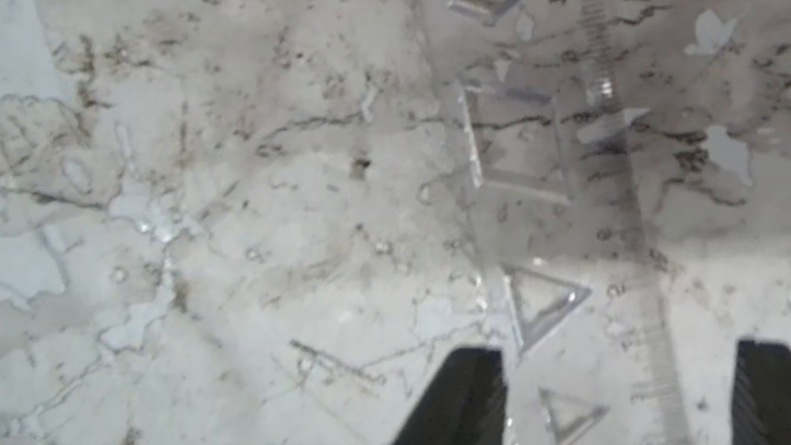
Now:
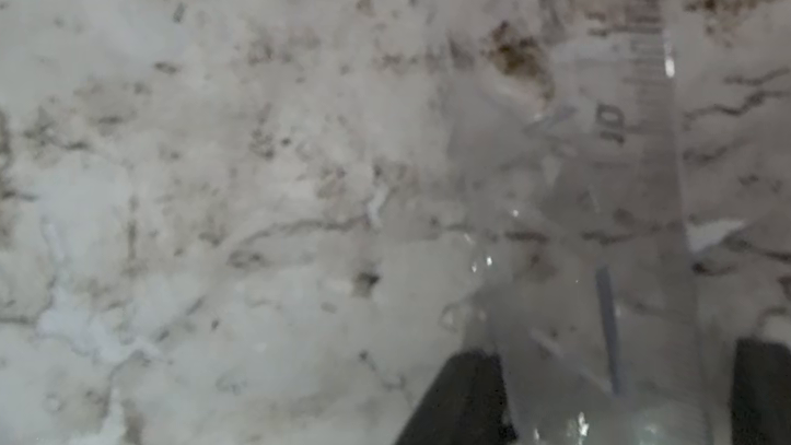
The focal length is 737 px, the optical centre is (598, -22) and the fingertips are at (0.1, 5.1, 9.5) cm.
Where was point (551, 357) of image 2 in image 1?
[508, 224]
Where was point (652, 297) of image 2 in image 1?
[580, 172]
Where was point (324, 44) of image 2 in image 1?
out of view
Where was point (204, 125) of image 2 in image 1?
[238, 44]
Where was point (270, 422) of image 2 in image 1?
[287, 286]
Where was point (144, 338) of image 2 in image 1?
[190, 218]
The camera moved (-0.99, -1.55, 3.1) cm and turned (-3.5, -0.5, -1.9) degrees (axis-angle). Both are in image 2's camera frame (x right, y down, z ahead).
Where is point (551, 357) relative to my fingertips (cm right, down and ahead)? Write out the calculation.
Match in image 1: (508, 224)
Lens distortion: small
Corrected for the turn = (508, 224) rotated by (3.5, 0.5, 1.9) degrees = (509, 172)
Parallax in y = 172 − 357 = -185 px
Pixels from centre = 172 − (-22) = 194 px
Depth = (focal length × move down − pixels from centre × move ahead) / parallax = (737 × (-1.55) − 194 × 3.1) / (-185) = (-1142.35 − 601.4) / (-185) = -1743.75 / (-185) = 9.4 cm
Right of the camera ≈ -0.6 cm
Down from the camera ≈ 4.5 cm
Offset = (right, down, depth) − fingertips = (-0.6, 4.5, 9.4) − (0.1, 5.1, 9.5) = (-0.7, -0.6, -0.1) cm
Between the fingers? yes
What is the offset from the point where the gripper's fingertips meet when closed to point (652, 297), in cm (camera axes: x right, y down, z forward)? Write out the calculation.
Match in image 1: (580, 172)
Lens distortion: small
Corrected for the turn = (580, 172) rotated by (3.5, 0.5, 1.9) degrees = (581, 124)
Parallax in y = 124 − 297 = -173 px
Pixels from centre = 124 − (-22) = 146 px
Depth = (focal length × move down − pixels from centre × move ahead) / parallax = (737 × (-1.55) − 146 × 3.1) / (-173) = (-1142.35 − 452.6) / (-173) = -1594.95 / (-173) = 9.2 cm
Right of the camera ≈ 0.7 cm
Down from the camera ≈ 3.7 cm
Offset = (right, down, depth) − fingertips = (0.7, 3.7, 9.2) − (0.1, 5.1, 9.5) = (0.6, -1.4, -0.3) cm
Between the fingers? maybe
